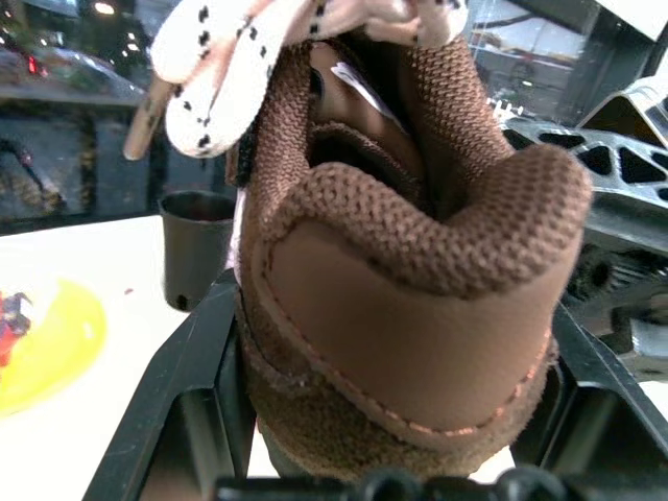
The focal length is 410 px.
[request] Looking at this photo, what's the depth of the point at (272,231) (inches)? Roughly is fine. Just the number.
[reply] 2
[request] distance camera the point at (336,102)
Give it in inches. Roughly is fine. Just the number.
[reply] 3
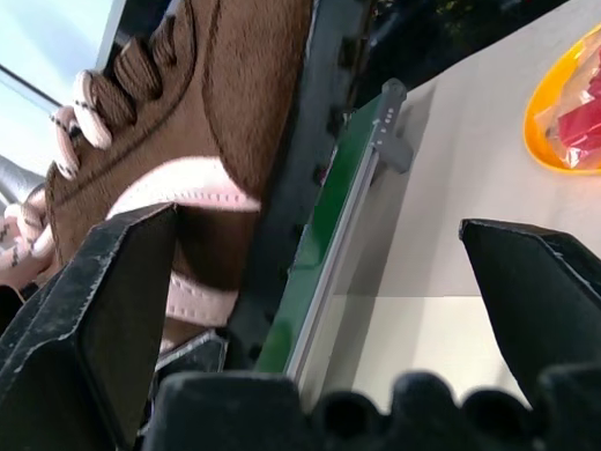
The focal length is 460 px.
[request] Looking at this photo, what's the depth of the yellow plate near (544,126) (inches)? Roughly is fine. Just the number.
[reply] 16
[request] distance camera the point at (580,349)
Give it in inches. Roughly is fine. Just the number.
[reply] 3
